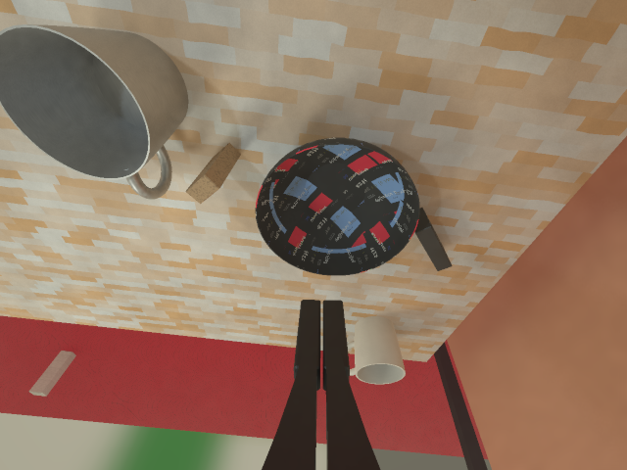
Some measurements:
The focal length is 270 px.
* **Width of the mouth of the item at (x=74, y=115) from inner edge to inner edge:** 93 millimeters
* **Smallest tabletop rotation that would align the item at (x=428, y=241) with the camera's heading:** 38°
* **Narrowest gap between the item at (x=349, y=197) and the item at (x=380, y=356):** 176 millimeters
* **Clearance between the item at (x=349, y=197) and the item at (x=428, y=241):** 18 millimeters
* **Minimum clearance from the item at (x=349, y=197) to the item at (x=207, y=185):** 31 millimeters
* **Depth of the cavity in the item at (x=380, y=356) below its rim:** 78 millimeters
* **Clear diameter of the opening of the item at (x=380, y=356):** 71 millimeters
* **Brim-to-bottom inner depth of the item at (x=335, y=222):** 57 millimeters
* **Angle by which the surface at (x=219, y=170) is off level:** 90°
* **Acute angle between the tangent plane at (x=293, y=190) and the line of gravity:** 57°
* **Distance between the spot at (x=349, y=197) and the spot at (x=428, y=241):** 100 millimeters
